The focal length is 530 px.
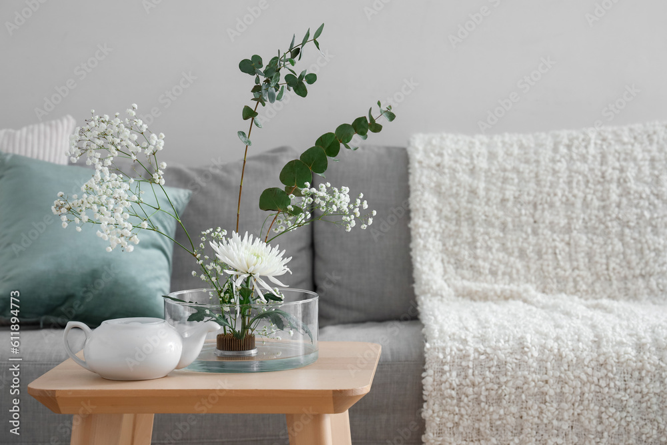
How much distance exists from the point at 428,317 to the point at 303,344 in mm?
509

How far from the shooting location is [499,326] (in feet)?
3.54

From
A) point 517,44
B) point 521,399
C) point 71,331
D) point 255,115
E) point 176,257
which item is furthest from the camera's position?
point 517,44

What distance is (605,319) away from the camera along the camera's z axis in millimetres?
1112

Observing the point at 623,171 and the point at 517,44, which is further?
the point at 517,44

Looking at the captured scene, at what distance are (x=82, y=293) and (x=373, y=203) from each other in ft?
2.49

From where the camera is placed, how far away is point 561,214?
1.39 metres

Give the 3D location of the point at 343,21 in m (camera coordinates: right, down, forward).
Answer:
(0.03, -0.66, 1.73)

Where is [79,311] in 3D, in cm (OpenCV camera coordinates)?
(-58, 20, 121)

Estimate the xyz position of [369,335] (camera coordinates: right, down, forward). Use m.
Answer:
(0.08, 0.26, 1.22)

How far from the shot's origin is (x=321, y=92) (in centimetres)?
175

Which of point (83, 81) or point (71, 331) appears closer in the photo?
point (71, 331)

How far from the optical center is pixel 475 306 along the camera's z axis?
1272 mm

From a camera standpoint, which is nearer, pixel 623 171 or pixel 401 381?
pixel 401 381

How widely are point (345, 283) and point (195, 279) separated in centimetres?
39

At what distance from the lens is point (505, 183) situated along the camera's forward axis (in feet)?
4.69

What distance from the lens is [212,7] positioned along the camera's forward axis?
174 cm

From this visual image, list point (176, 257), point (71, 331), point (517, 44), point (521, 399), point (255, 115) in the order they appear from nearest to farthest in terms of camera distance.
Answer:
1. point (255, 115)
2. point (521, 399)
3. point (71, 331)
4. point (176, 257)
5. point (517, 44)

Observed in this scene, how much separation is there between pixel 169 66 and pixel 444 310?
3.96 feet

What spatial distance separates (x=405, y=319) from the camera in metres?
1.41

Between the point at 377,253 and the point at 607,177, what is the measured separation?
64cm

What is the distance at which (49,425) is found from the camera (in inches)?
40.2

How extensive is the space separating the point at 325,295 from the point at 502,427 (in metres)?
0.58
